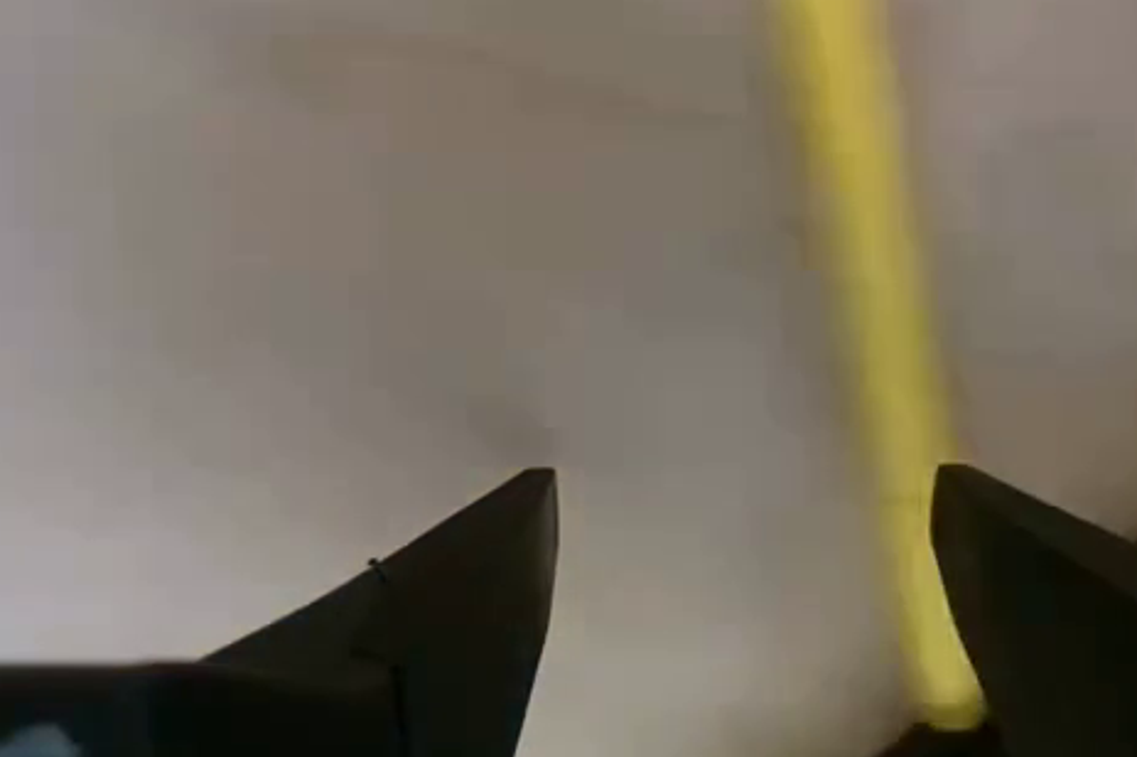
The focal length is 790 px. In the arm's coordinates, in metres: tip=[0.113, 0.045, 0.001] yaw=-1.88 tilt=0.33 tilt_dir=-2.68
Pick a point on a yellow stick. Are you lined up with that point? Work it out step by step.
Yellow stick: pixel (875, 337)
Spot straight below the gripper: (719, 442)
Offset right in the image ≈ 0.024 m
Offset up in the image ≈ 0.015 m
Image right, in the arm's axes = (cos(yaw), sin(yaw)) = (cos(-1.88), sin(-1.88)) = (-0.304, -0.953)
Image up, in the arm's axes = (-sin(yaw), cos(yaw)) = (0.953, -0.304)
Move = offset right × image right + offset up × image up = 0.024 × (-0.304, -0.953) + 0.015 × (0.953, -0.304) = (0.007, -0.027) m
Target = tip + move = (0.113, 0.045) + (0.007, -0.027) = (0.120, 0.018) m
Length of the move = √(0.007² + (-0.027)²) = 0.028 m
Lined up (within 0.02 m)? 0.028 ≥ 0.02, so no
